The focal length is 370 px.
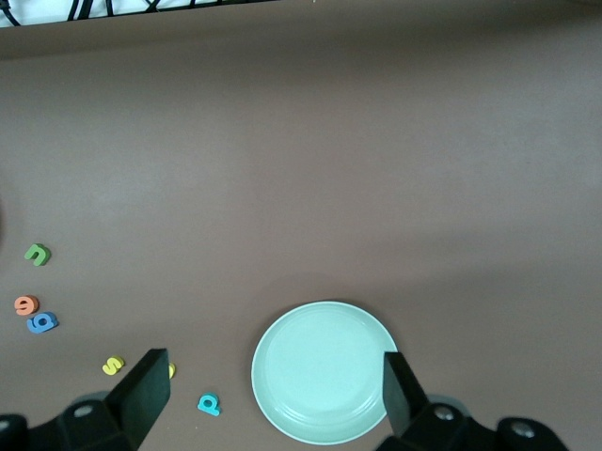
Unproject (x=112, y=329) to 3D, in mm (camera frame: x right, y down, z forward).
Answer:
(-262, 141, 496)

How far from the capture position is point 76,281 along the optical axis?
49.0 cm

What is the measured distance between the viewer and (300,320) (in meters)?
0.492

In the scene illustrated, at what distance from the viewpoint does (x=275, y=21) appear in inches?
18.59

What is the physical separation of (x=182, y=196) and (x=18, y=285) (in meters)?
0.254

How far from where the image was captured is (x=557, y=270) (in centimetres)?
50.1

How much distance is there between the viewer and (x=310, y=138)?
1.583 feet

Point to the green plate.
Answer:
[324, 371]

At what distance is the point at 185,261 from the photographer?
490 millimetres

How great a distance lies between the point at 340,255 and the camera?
49.3 cm

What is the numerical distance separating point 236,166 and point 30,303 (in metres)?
0.332

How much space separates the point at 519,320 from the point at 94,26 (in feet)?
2.285

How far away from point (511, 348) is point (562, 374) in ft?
0.276

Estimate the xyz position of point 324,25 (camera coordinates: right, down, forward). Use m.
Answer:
(0.027, -0.264, 0.474)

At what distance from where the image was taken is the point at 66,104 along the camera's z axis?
1.556 feet
